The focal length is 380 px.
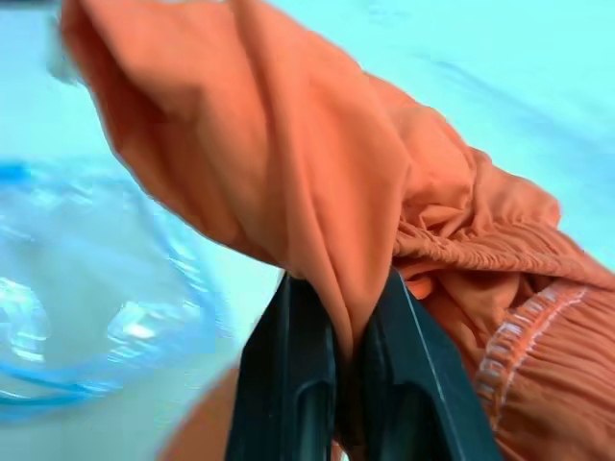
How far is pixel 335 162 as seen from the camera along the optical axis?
6.9cm

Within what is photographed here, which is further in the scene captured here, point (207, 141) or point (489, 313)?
point (489, 313)

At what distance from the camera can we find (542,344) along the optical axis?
9.0 centimetres

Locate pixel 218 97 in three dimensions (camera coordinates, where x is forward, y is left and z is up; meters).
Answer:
(0.068, 0.015, 0.024)

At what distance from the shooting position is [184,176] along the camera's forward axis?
0.078m

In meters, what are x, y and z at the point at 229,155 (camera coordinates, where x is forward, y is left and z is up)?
(0.067, 0.013, 0.013)

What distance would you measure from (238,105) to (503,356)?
8.2cm

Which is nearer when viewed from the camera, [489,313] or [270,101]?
[270,101]

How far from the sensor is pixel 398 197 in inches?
2.75

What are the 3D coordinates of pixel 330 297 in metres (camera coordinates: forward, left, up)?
(0.063, -0.005, -0.011)

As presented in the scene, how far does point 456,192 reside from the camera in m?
0.108

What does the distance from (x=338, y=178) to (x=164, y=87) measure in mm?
36

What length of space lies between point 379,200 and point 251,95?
0.031 m

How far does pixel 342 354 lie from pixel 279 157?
36 mm

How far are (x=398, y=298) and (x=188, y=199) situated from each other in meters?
0.047

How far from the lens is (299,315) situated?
0.061 meters

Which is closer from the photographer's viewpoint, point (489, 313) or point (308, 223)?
point (308, 223)

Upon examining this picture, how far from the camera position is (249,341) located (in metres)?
0.061

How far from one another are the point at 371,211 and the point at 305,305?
2.1 cm

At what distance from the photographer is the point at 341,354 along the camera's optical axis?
0.064 m

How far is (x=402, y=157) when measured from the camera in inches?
2.82
